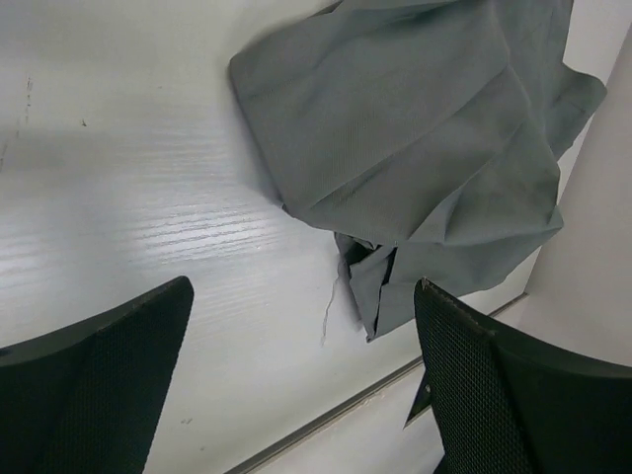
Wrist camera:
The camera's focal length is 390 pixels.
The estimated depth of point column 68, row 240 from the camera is 17.7 cm.
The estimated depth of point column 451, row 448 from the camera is 10.5 cm.
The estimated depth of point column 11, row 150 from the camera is 15.1 cm.
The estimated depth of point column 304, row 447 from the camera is 38.8 cm.
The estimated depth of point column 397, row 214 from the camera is 26.8 cm.
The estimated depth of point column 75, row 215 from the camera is 17.6 cm.
